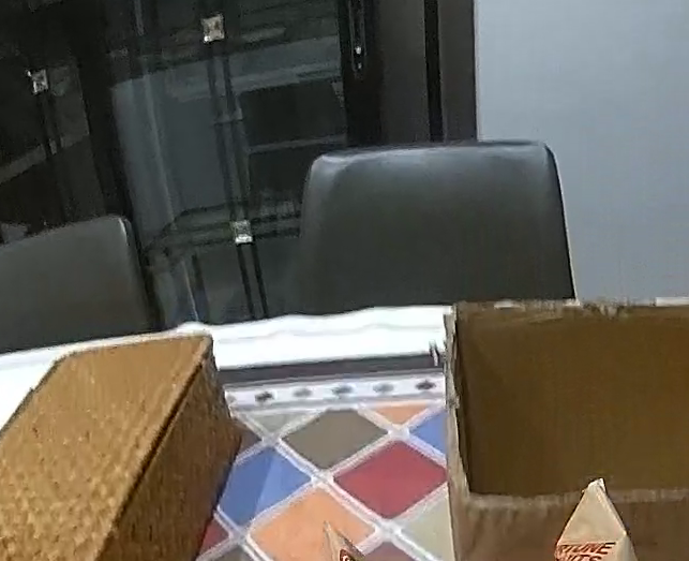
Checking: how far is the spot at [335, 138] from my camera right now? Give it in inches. About 60.2 inches.
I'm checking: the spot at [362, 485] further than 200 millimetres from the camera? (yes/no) Yes.
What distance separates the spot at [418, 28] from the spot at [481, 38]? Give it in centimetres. About 16.4 centimetres.
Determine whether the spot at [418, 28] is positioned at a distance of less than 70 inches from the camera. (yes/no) Yes.
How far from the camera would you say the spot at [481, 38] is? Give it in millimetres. About 1262 millimetres.
